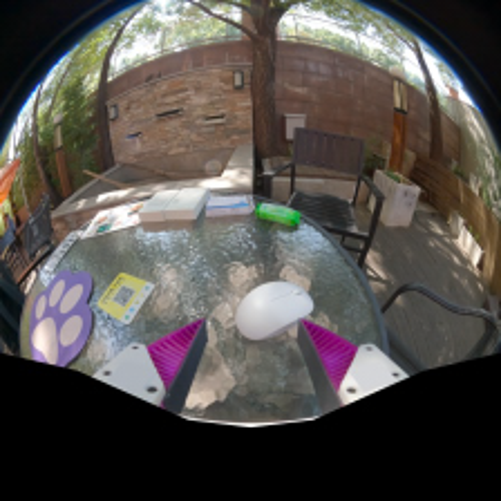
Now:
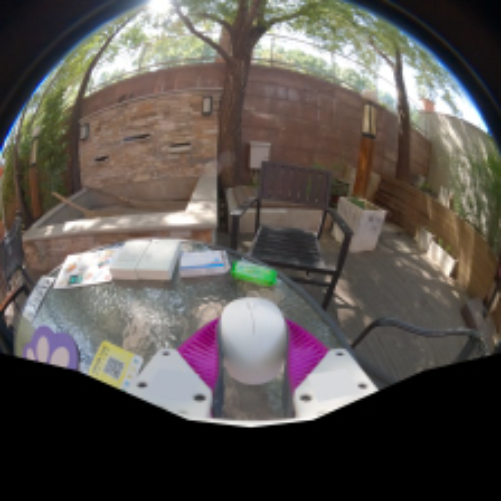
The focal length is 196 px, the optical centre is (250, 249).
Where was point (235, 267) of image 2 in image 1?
[260, 207]
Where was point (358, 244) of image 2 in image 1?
[393, 219]
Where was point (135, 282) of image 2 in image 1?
[162, 224]
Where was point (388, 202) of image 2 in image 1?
[423, 181]
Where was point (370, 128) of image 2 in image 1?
[401, 104]
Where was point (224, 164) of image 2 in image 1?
[260, 134]
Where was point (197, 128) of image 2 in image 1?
[231, 101]
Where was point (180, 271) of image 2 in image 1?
[206, 212]
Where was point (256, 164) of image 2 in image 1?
[291, 135]
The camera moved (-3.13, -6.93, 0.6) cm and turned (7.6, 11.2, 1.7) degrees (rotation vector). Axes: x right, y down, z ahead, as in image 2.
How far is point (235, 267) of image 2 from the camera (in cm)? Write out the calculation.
Match in image 1: (260, 207)
Lens distortion: small
With the camera's turn undone = (260, 207) rotated by (-7.6, -11.2, -1.7) degrees = (221, 234)
Shift in y = 234 - 267 = -33 px
Pixels from centre = 234 - 249 = -15 px
Depth = (focal length * move down - pixels from centre * move ahead) / shift = (196 * (-6.93) - (-15) * 0.6) / (-33) = (-1358.28 - (-9)) / (-33) = -1349.28 / (-33) = 40.9 cm
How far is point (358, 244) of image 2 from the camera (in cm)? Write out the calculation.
Match in image 1: (393, 219)
Lens distortion: too large to triangulate
Depth by eye: about 196.9 cm
